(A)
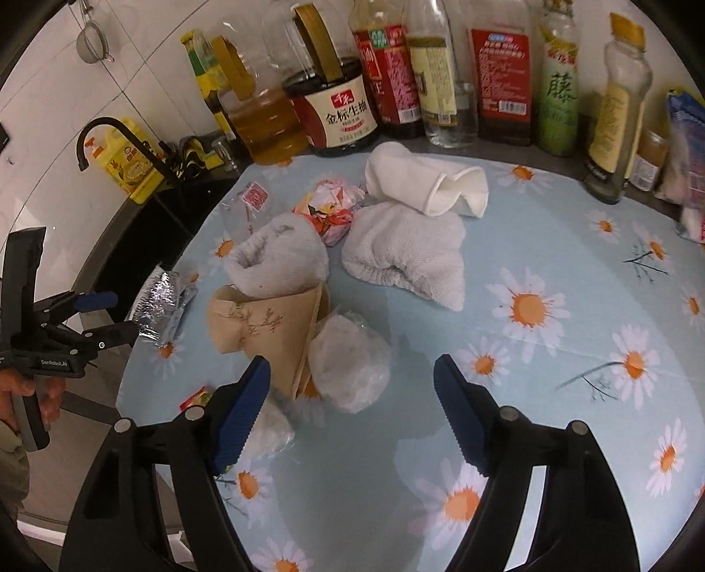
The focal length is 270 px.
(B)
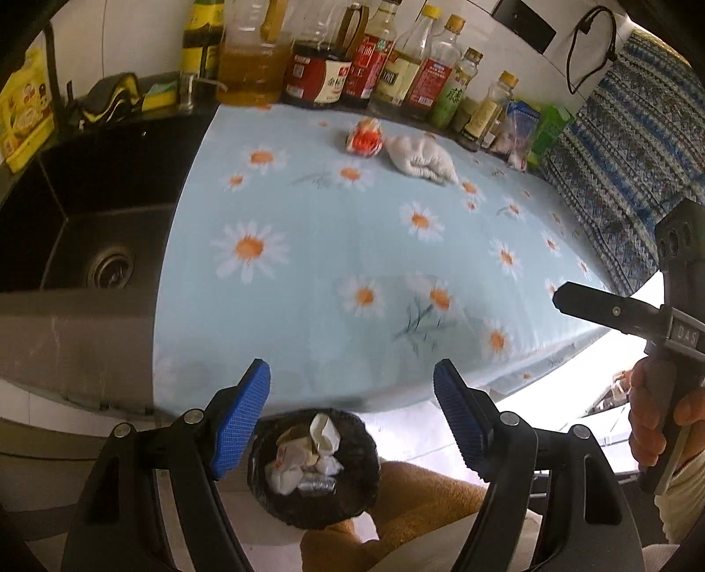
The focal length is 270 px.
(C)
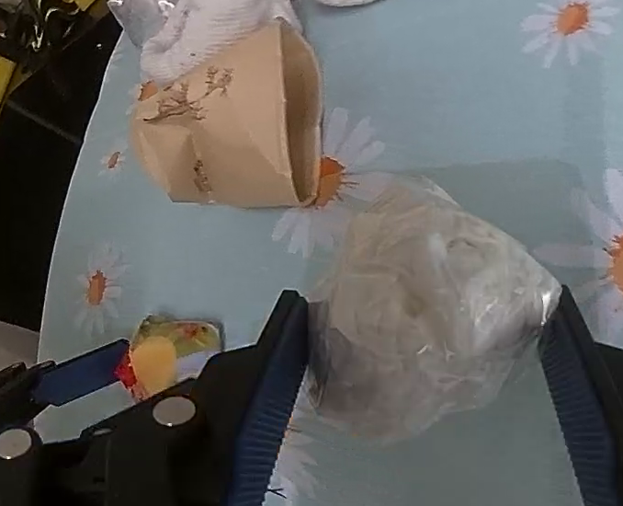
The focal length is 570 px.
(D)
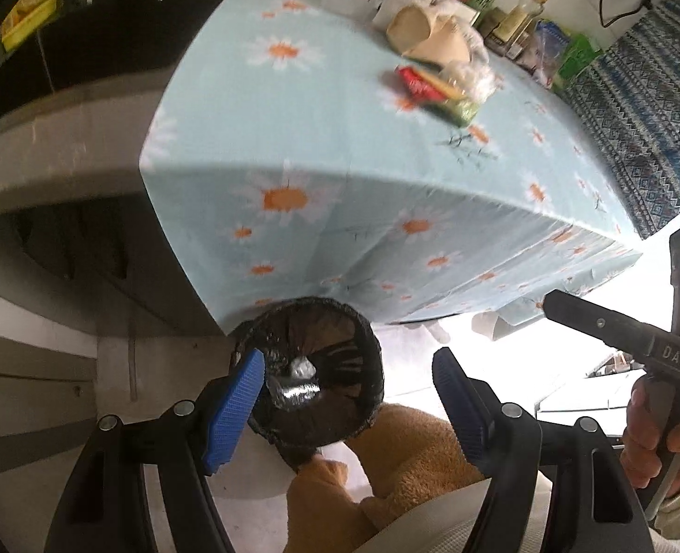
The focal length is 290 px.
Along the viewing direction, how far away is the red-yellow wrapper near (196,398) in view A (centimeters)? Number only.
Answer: 19.2
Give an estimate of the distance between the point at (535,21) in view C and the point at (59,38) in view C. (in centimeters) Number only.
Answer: 57.4
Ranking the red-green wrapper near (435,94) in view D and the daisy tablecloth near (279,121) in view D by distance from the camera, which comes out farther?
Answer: red-green wrapper
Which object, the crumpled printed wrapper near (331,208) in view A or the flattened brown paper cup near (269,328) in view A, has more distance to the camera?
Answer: crumpled printed wrapper
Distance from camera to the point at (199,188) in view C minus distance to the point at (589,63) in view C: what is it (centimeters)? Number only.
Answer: 7.9
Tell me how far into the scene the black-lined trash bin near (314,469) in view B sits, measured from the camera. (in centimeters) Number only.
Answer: 48.9
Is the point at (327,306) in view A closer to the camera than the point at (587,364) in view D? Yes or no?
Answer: yes
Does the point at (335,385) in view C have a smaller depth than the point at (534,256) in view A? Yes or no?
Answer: yes
